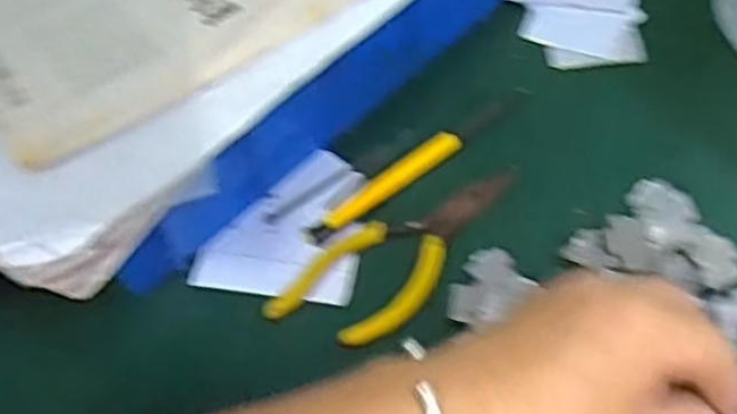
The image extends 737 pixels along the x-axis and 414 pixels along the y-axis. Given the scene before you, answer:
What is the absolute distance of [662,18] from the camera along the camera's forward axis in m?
0.493

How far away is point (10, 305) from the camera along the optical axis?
16.51 inches

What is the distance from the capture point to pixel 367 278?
0.413 meters

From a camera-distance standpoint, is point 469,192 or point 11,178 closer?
point 11,178

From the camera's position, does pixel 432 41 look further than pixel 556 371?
Yes

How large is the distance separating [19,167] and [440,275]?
190mm

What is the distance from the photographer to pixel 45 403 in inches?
16.42

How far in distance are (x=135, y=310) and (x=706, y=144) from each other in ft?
1.006

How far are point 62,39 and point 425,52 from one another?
188mm

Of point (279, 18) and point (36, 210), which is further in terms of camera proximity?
point (279, 18)

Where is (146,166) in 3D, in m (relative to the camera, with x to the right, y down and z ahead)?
(-0.088, -0.016, 0.342)

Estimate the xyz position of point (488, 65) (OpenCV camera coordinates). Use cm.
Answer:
(6.8, -8.0, 47.4)

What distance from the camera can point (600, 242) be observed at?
0.393 m

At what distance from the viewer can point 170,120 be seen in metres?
0.352

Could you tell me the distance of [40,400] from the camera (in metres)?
0.417

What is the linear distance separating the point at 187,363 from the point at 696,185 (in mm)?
271

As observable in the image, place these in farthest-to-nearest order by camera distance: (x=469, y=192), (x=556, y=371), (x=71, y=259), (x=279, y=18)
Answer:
1. (x=469, y=192)
2. (x=279, y=18)
3. (x=71, y=259)
4. (x=556, y=371)

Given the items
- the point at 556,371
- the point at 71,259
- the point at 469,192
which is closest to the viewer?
the point at 556,371

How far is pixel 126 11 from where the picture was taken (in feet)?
1.259

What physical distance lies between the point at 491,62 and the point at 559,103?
1.81 inches

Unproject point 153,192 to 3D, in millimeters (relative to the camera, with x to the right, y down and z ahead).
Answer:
(-84, -6, 337)

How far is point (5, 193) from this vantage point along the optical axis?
1.108 feet

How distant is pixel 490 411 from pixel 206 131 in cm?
16.2
